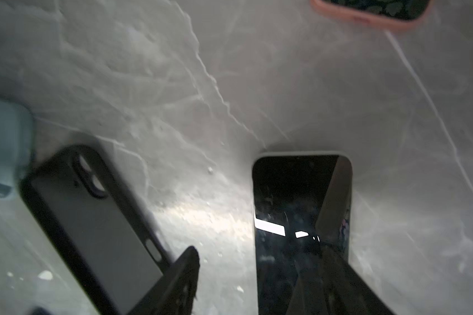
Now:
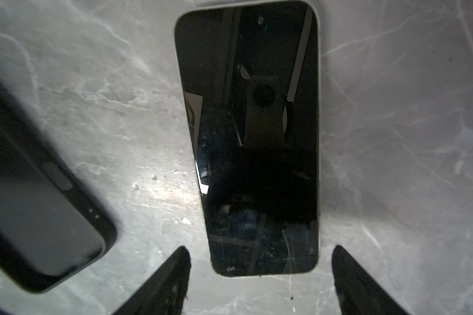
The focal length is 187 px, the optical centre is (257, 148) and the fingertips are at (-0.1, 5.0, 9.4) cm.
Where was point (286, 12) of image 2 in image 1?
[329, 160]
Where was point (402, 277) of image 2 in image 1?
out of view
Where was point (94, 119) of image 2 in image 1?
[183, 210]
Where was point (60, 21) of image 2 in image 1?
[171, 147]
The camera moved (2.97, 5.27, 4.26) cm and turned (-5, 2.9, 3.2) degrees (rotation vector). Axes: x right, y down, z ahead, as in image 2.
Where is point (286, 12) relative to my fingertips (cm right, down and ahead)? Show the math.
Same point in image 1: (329, 160)
Lens distortion: small
Without the rotation = (329, 160) rotated by (5, -2.9, -3.2) degrees = (318, 140)
Shift in y = 140 - 12 = 128 px
Pixels from centre = 140 - 148 = -8 px
Depth = (focal length · move down - pixels from centre · move ahead) / shift = (187 · 5.27 - (-8) · 4.26) / 128 = (985.49 - (-34.08)) / 128 = 1019.57 / 128 = 8.0 cm
Right of the camera ≈ 1.2 cm
Down from the camera ≈ -5.4 cm
From the fingertips = (right, down, depth) - fingertips = (1.2, -5.4, 8.0) - (-0.1, 5.0, 9.4) = (1.3, -10.4, -1.4) cm
Between the fingers? no
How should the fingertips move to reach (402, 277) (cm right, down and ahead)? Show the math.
Same point in image 1: out of view, so can't triangulate
Depth ≈ 13.1 cm
Right of the camera ≈ 10.1 cm
Down from the camera ≈ 8.5 cm
From the fingertips = (right, down, depth) - fingertips = (10.1, 8.5, 13.1) - (-0.1, 5.0, 9.4) = (10.2, 3.5, 3.7) cm
Between the fingers? no
